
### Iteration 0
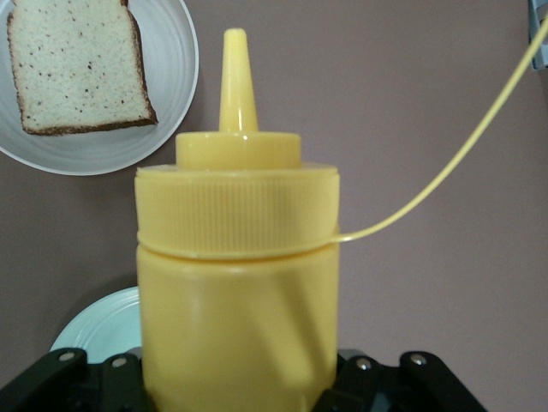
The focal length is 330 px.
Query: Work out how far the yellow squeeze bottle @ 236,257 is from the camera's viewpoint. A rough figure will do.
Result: 3 inches

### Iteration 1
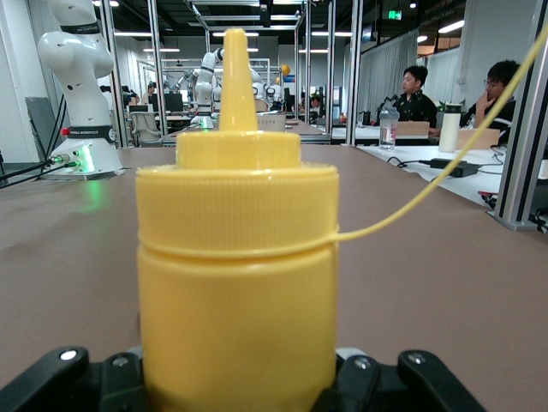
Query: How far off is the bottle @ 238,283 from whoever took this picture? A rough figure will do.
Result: 3 inches
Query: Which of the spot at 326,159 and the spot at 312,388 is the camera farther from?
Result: The spot at 326,159
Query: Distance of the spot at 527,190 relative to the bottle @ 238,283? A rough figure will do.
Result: 26 inches

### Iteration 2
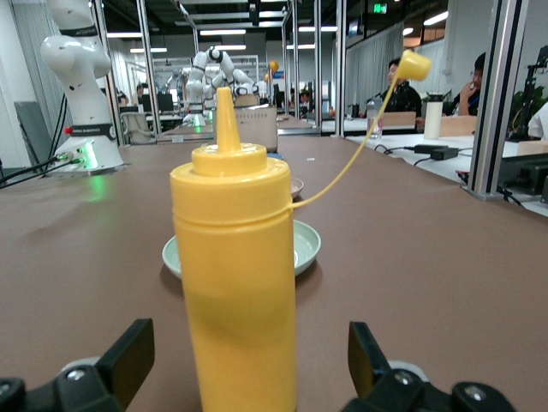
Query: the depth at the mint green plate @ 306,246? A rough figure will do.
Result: 17 inches

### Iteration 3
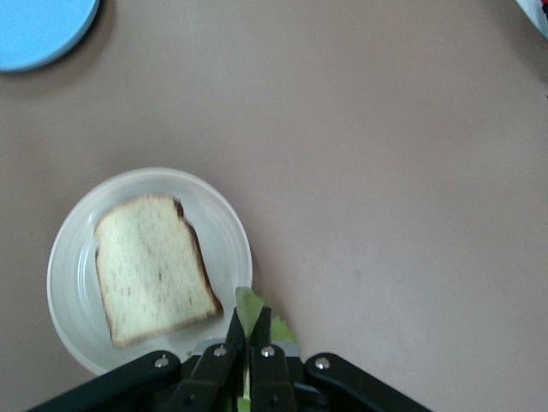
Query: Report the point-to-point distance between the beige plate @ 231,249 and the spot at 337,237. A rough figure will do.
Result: 4 inches
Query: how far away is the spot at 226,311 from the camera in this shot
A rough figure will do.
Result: 12 inches
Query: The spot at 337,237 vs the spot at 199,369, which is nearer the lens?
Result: The spot at 199,369
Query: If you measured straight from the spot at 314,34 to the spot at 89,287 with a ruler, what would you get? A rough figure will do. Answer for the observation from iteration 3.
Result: 14 inches
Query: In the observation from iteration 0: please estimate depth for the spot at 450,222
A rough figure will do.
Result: 14 inches
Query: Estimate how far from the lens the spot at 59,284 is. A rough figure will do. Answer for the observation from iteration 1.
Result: 16 inches
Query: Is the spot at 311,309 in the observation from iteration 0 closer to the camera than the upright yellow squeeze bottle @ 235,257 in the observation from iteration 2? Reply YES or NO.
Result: YES
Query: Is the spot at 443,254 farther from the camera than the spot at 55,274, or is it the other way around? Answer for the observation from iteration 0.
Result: The spot at 443,254
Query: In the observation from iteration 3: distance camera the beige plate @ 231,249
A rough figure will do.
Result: 13 inches
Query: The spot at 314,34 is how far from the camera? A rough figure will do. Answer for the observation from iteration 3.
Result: 15 inches
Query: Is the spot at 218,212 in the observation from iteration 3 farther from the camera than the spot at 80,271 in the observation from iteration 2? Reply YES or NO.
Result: NO
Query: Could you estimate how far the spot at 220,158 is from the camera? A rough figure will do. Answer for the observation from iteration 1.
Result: 3 inches
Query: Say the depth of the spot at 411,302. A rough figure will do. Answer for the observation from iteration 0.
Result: 14 inches
